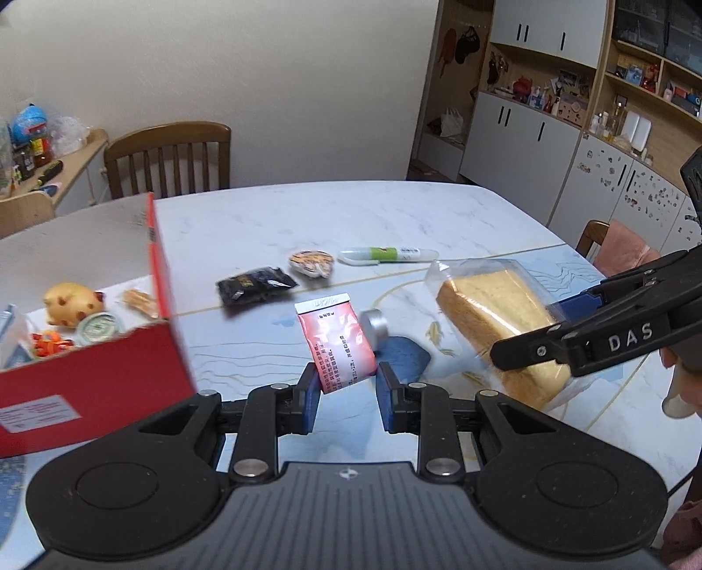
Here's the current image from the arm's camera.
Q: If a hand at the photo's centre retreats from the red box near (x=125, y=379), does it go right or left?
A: right
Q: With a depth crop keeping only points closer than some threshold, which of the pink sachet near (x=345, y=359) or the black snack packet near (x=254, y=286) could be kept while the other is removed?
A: the pink sachet
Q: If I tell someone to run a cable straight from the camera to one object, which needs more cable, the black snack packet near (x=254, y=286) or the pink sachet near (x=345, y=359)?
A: the black snack packet
